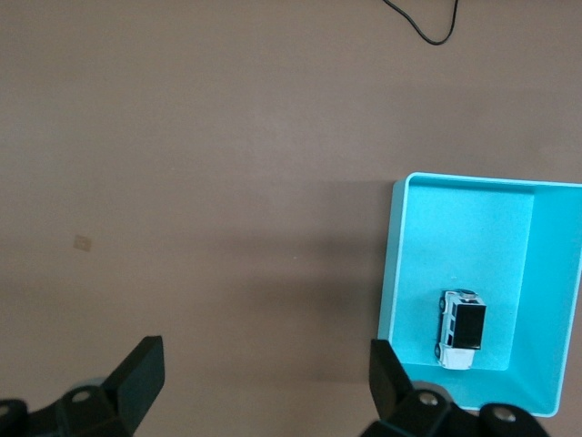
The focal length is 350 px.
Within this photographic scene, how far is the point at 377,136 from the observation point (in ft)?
1.79

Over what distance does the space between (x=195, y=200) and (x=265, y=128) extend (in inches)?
6.30

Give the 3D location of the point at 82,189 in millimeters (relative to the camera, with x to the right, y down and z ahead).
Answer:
(-344, -49, 570)

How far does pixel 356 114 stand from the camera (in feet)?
1.79

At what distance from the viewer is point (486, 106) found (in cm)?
53.8

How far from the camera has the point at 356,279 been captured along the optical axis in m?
0.57

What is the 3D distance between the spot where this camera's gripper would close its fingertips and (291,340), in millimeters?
444

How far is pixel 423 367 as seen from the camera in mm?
577

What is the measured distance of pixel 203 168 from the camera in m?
0.56

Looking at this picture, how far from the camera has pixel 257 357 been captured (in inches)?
23.24

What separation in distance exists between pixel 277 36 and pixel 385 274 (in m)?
0.41

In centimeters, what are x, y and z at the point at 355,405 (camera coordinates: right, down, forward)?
(10.5, 31.6, 59.5)

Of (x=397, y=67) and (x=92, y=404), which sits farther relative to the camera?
(x=397, y=67)

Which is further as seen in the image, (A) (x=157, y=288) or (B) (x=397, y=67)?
(A) (x=157, y=288)

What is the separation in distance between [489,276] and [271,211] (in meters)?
0.37

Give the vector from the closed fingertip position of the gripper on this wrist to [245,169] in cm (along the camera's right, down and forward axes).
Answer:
(-6.6, -13.9, 39.5)

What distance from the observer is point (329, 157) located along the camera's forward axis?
1.814 feet

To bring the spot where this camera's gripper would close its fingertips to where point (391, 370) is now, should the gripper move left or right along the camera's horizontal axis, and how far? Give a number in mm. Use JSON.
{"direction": "right", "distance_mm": 45}

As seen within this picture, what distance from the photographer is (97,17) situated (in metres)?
0.54

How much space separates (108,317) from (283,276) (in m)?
0.30

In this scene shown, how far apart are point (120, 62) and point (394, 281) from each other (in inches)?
20.86

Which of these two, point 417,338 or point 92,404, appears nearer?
point 92,404

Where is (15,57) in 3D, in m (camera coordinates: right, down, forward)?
(-0.439, -0.256, 0.551)

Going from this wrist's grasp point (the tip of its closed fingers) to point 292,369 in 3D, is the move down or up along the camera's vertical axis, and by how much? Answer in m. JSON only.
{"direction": "down", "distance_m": 0.191}

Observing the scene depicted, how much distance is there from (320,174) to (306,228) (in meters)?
0.09
